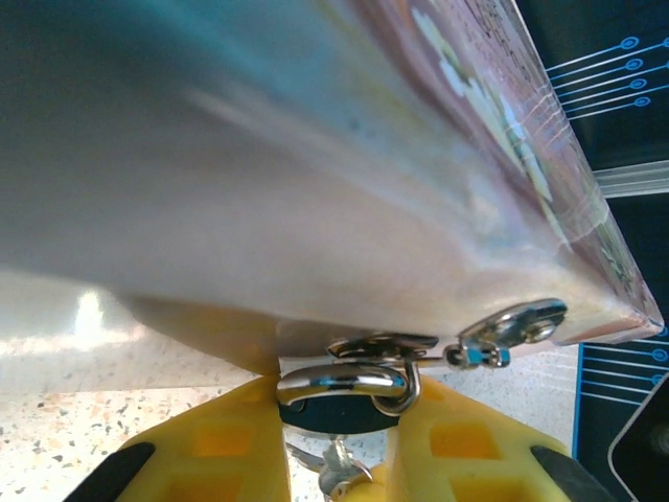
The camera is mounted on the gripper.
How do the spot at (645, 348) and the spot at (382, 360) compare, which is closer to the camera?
the spot at (382, 360)
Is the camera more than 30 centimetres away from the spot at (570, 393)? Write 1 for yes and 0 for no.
1
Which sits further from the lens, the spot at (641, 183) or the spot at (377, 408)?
the spot at (641, 183)
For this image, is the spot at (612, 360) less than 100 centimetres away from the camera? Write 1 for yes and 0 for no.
1
